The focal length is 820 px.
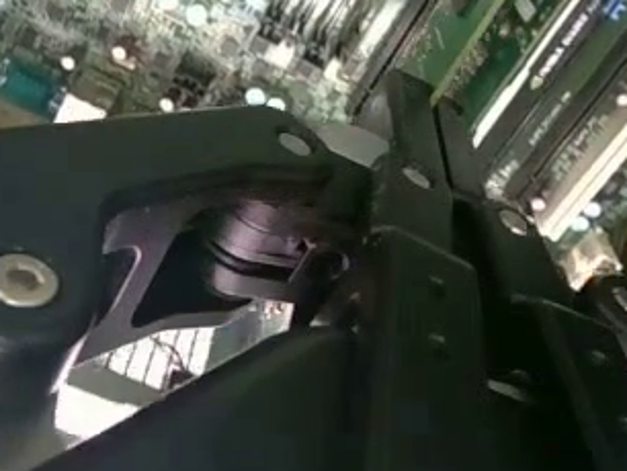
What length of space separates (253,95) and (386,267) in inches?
9.69

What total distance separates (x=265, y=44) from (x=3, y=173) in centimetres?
24.8

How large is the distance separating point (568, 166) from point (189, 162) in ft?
0.916

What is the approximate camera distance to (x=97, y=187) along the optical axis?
8.9 cm

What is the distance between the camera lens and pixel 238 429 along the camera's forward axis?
0.075 meters

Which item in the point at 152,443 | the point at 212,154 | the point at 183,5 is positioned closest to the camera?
the point at 152,443

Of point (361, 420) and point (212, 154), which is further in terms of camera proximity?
point (212, 154)

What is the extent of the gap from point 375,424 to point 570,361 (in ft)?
0.100

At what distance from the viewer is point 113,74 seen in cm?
33.9

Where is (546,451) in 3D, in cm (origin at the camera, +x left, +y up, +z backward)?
(-2.5, -2.3, -8.7)

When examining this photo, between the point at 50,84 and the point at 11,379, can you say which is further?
the point at 50,84

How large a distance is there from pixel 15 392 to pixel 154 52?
10.88 inches

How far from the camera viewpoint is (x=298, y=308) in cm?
11.6

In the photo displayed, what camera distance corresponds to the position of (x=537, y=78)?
256 mm

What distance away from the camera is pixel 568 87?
1.080ft

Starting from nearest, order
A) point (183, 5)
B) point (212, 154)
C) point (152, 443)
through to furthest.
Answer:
point (152, 443)
point (212, 154)
point (183, 5)

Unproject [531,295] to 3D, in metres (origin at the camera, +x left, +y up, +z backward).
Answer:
(-0.030, -0.008, -0.111)

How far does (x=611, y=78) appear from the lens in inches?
12.51

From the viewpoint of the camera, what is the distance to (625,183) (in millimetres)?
350

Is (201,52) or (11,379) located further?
(201,52)

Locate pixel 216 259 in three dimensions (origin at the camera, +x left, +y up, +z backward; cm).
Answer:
(1.3, -0.3, -11.3)

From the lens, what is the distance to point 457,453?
0.073 meters
